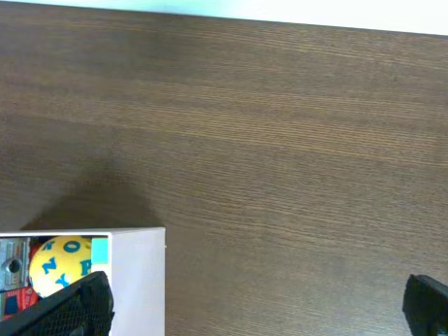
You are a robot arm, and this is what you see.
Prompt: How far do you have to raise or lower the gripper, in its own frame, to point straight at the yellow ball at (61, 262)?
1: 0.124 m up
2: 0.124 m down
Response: 2

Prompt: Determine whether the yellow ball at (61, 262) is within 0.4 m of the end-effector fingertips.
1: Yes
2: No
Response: 1

